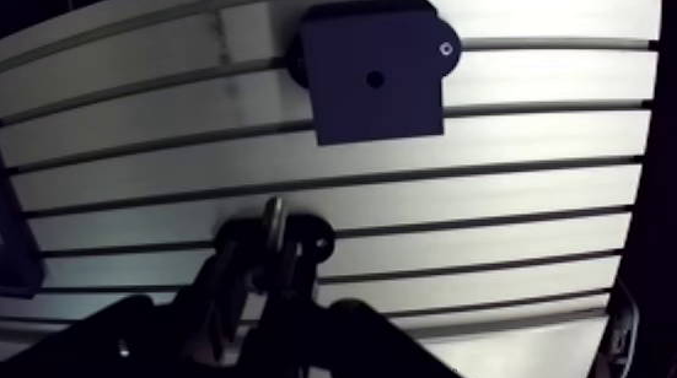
Operator: closer one? point (540, 366) / point (30, 151)
Robot: point (30, 151)
Operator: Give me the range from the camera to point (619, 158).
Robot: 34.9 centimeters
Operator: Calculate the distance from point (619, 158) to point (289, 42).
Robot: 28.5 centimeters
